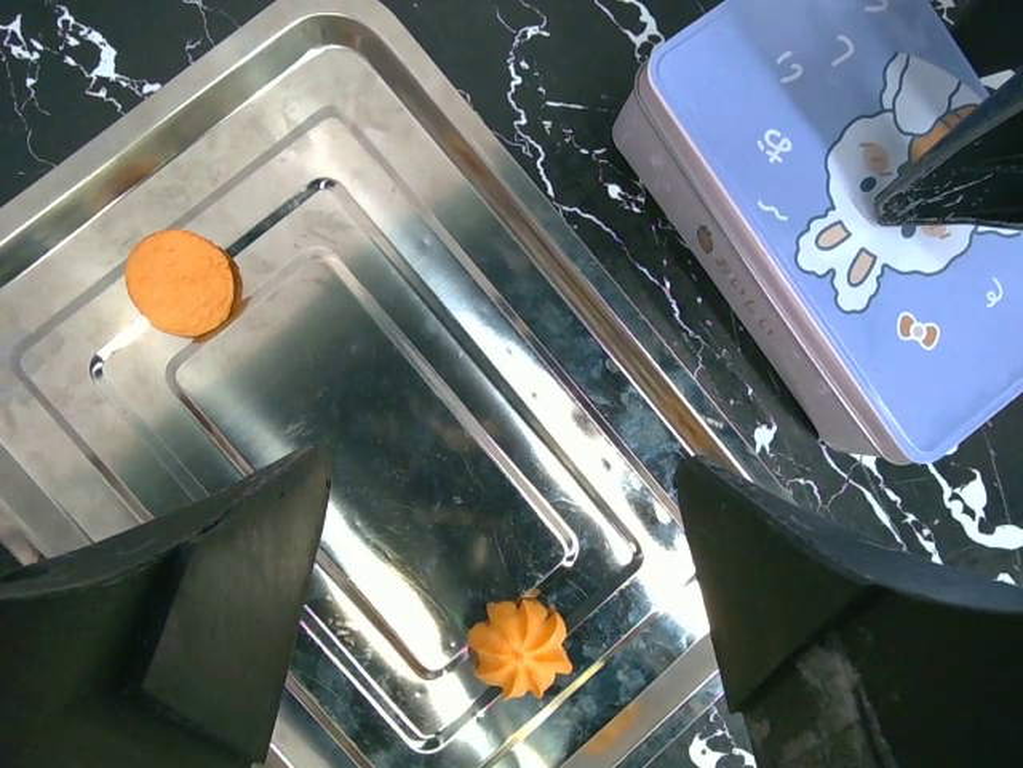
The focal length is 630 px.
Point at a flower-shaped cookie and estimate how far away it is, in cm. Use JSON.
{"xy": [517, 647], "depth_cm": 26.0}
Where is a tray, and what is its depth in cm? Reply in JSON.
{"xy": [424, 324], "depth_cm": 27.3}
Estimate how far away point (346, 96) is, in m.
0.271
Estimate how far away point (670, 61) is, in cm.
23.0
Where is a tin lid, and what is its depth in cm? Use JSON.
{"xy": [804, 104], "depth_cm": 23.5}
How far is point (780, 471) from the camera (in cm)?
28.7
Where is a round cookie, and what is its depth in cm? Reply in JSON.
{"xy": [179, 279], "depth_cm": 25.6}
